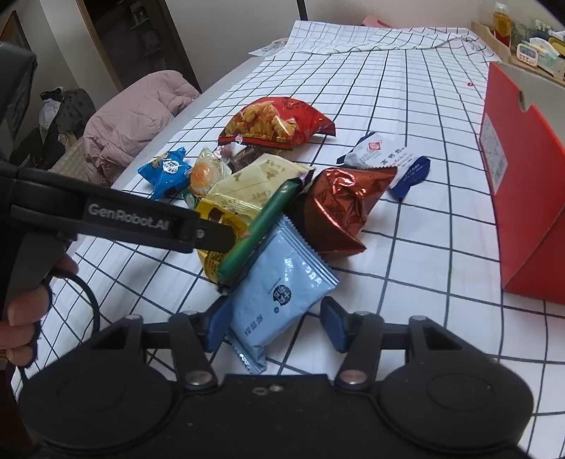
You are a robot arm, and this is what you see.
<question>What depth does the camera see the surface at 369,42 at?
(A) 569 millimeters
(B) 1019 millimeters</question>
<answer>A</answer>
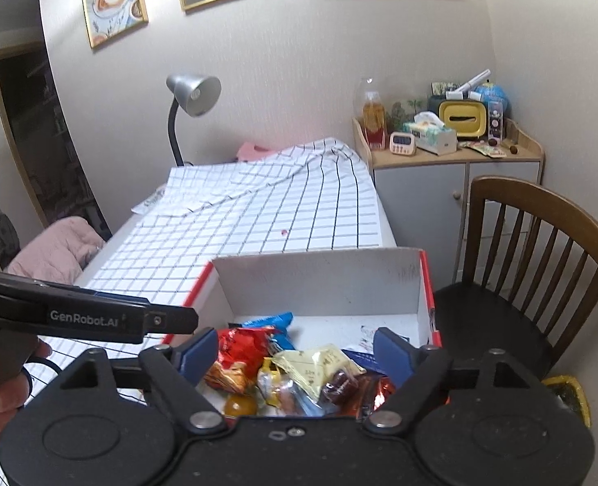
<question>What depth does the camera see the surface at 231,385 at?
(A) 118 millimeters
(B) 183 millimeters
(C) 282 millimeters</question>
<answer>C</answer>
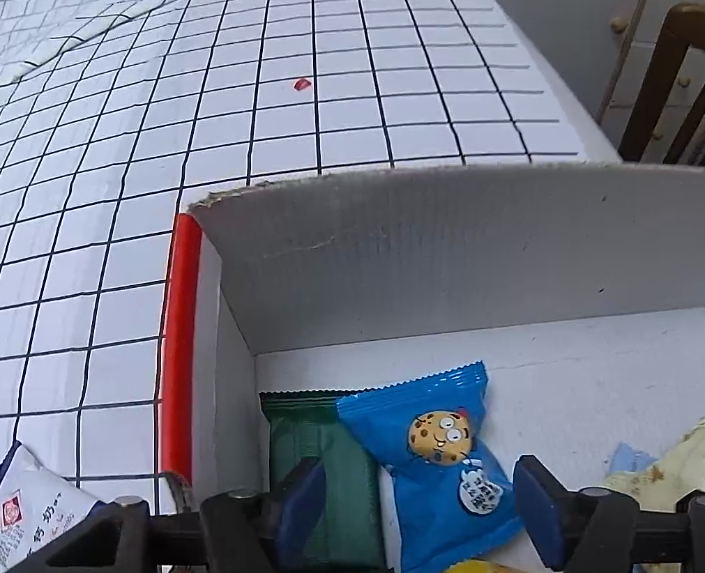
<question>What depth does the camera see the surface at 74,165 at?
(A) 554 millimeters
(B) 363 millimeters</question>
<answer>B</answer>
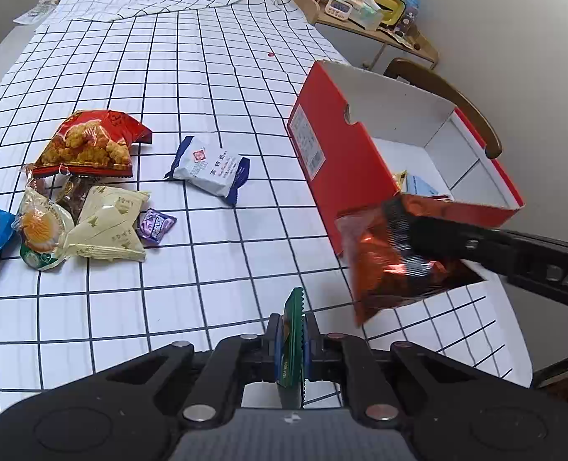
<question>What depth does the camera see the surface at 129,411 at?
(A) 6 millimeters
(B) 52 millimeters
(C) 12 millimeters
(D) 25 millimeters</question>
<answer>B</answer>
